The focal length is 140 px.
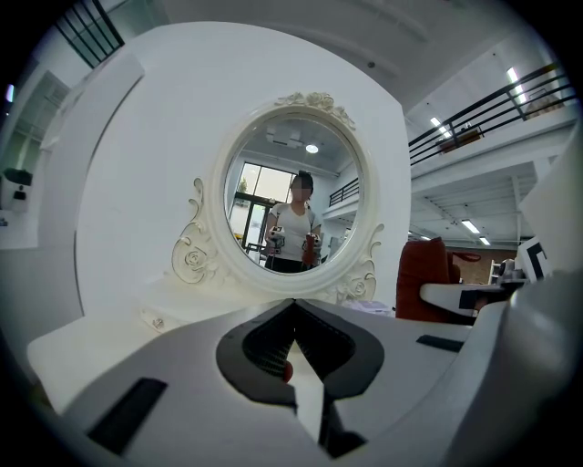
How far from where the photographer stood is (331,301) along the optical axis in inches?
15.54

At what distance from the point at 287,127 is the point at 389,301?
78.6 cm

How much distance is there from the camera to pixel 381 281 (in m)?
0.45

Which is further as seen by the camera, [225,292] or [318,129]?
[318,129]

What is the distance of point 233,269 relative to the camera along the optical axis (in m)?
0.36

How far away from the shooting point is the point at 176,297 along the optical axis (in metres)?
0.32

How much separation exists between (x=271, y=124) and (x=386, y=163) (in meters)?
0.47

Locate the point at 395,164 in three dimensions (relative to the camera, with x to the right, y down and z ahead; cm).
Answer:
(44.7, -29.3, 48.5)

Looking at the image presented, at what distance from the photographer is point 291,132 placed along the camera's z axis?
1.391 feet

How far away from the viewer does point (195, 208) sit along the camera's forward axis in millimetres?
339

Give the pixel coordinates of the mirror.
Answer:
(294,205)

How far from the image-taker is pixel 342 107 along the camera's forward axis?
38.1cm

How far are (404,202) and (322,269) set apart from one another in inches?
18.26

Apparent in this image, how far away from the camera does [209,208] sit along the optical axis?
1.119 ft

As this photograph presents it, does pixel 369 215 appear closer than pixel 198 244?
No

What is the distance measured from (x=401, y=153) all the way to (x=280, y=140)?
0.57 meters

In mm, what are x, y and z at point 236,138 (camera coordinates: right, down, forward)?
(-170, -280, 349)
